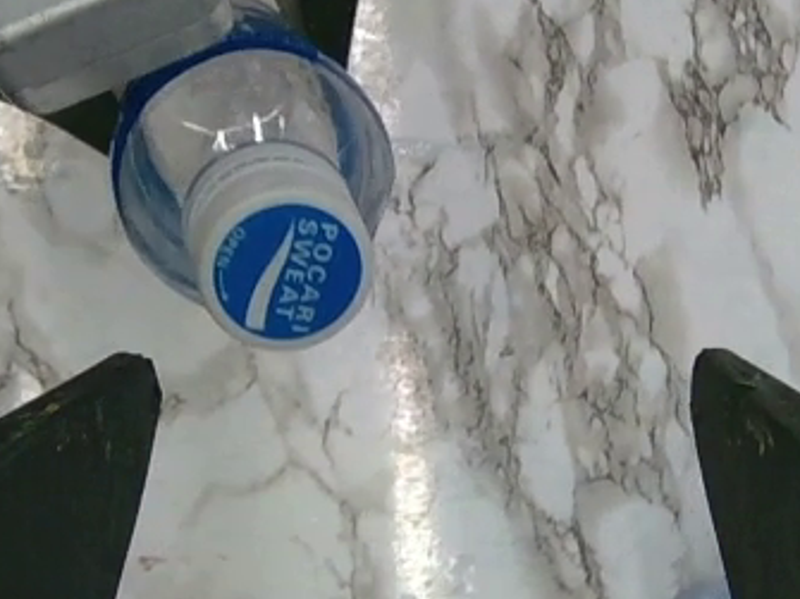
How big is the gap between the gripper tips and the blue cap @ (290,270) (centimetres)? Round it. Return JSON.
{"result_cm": 3}
